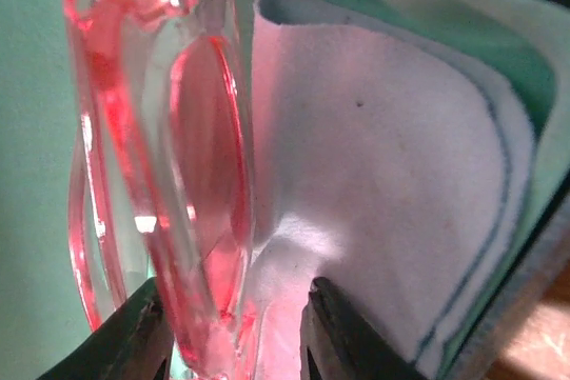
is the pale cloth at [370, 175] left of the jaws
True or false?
False.
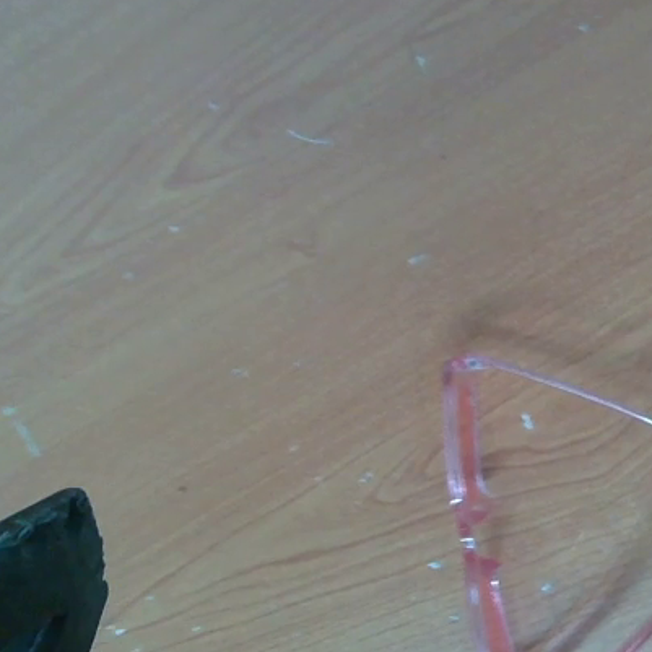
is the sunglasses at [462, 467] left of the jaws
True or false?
False.
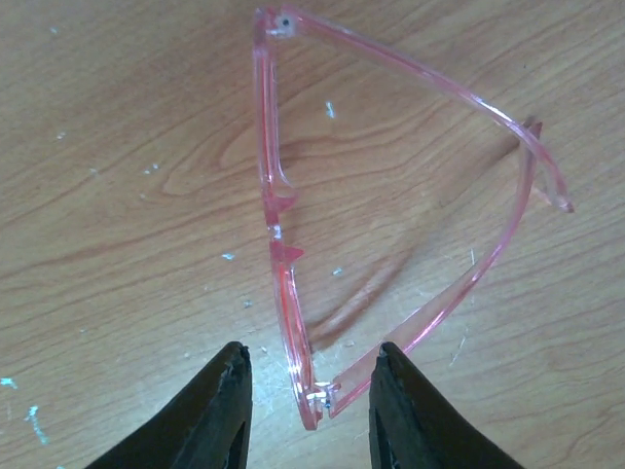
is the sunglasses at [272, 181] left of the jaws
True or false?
True.
